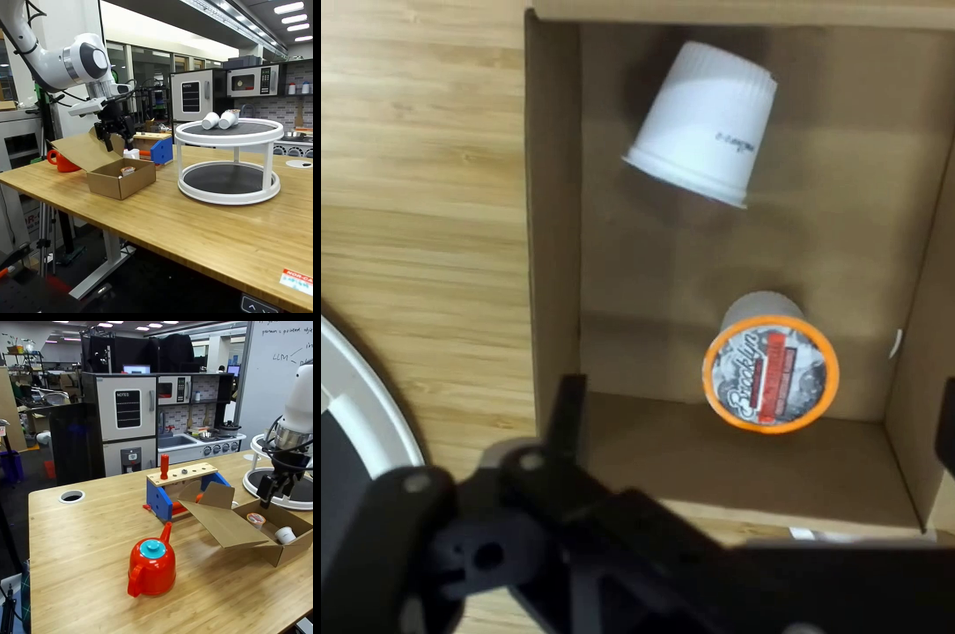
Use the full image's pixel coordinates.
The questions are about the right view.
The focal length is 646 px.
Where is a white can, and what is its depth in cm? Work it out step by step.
Location: (703, 127)
Edge pixels: (681, 187), (732, 54)
Apparent size = sqrt((732 - 681)^2 + (187 - 54)^2) = 142 px
Physical size: about 4.5 cm
Distance from the camera = focal length * physical size / apparent size = 646 * 4.5 / 142 = 20.5 cm
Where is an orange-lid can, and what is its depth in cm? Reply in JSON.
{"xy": [771, 374], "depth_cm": 24.3}
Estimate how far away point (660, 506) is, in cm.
9.6
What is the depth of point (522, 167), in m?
0.268
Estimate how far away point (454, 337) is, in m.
0.306
